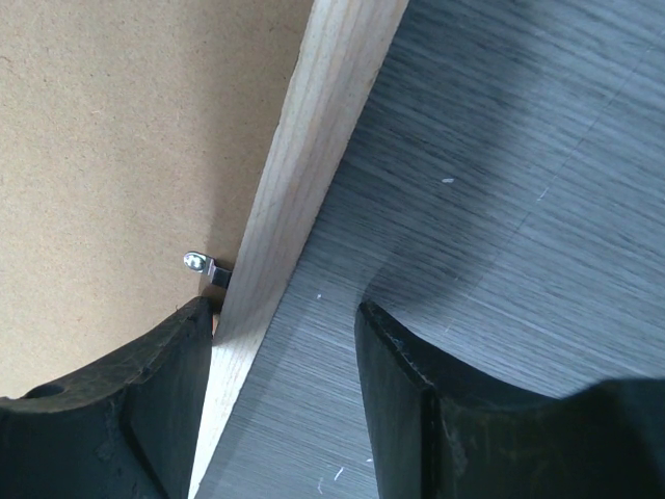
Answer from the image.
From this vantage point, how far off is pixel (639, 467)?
3.6 centimetres

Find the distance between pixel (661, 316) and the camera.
13.3 centimetres

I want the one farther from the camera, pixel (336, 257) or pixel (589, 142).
Pixel (336, 257)

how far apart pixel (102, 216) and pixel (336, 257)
7.2 centimetres

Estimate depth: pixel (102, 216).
13.0 centimetres

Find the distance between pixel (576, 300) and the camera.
13.4 centimetres

